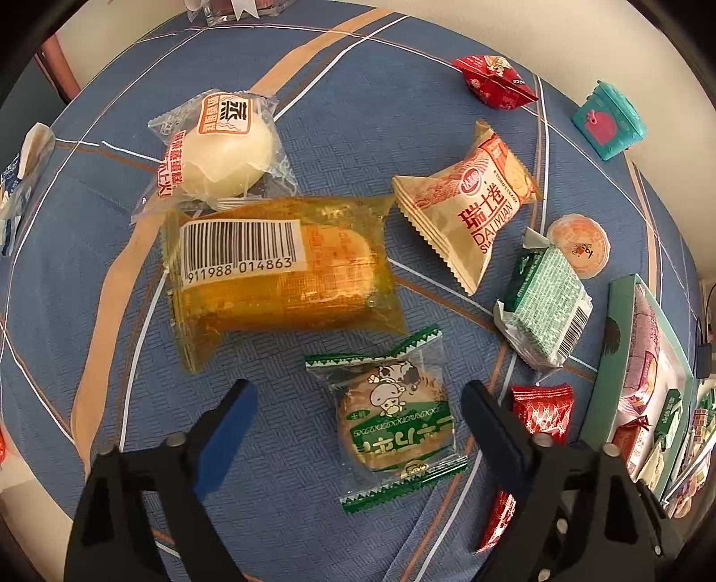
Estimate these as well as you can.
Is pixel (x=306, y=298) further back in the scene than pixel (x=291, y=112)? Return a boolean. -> false
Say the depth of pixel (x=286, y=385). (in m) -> 0.122m
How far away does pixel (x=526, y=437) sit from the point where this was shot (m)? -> 0.067m
